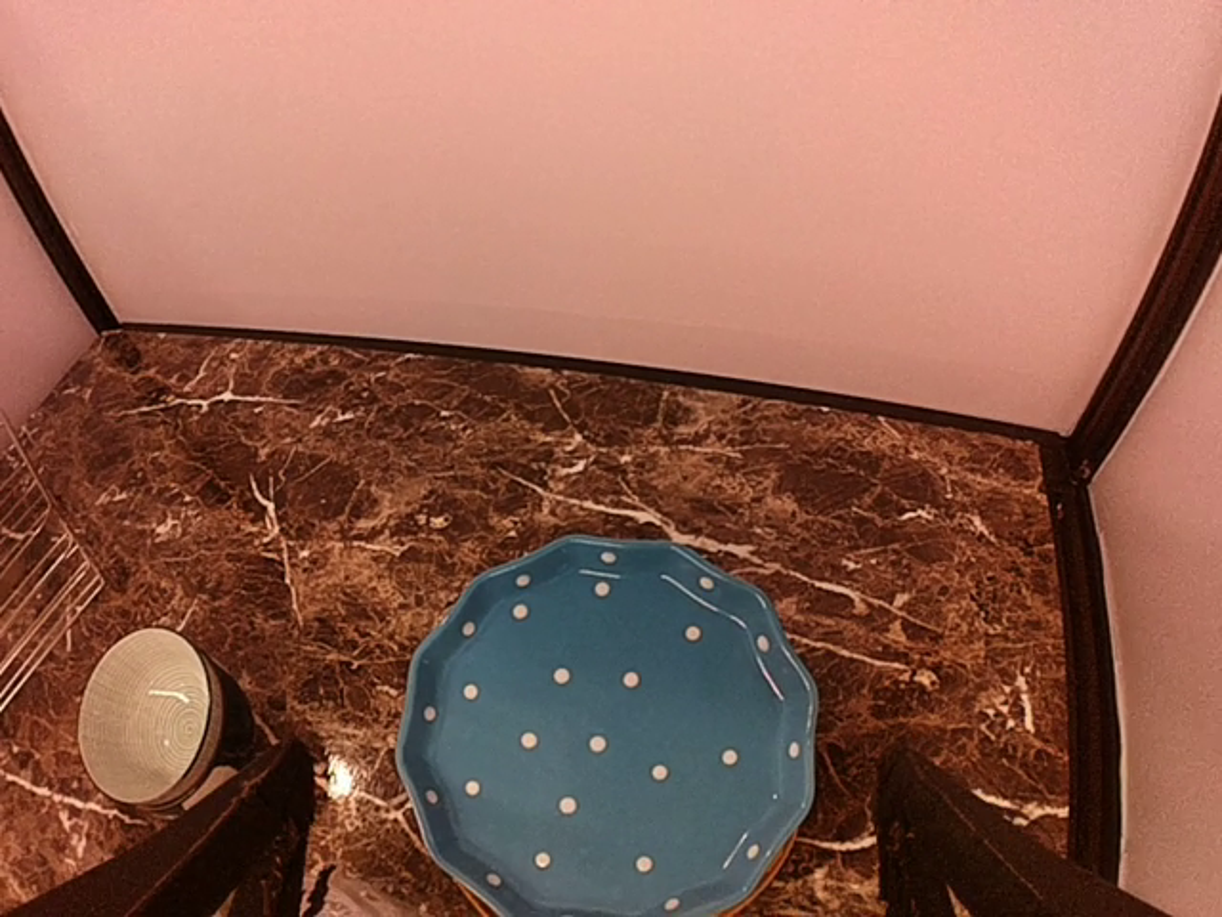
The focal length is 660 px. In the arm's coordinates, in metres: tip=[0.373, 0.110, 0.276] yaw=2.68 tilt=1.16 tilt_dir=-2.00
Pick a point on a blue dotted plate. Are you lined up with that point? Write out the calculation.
Blue dotted plate: pixel (604, 755)
Spot straight below the gripper: (640, 883)
Gap right in the picture ≈ -0.015 m
Gap up in the picture ≈ 0.062 m
Picture right, in the arm's axes = (cos(yaw), sin(yaw)) = (cos(2.68), sin(2.68)) = (-0.895, 0.445)
Picture up, in the arm's axes = (-sin(yaw), cos(yaw)) = (-0.445, -0.895)
Move = gap right × picture right + gap up × picture up = -0.015 × (-0.895, 0.445) + 0.062 × (-0.445, -0.895) = (-0.014, -0.062) m
Goal = tip + move = (0.373, 0.110) + (-0.014, -0.062) = (0.359, 0.048) m
Distance to move = √((-0.014)² + (-0.062)²) = 0.064 m
Lined up (within 0.02 m)? 0.064 ≥ 0.02, so no
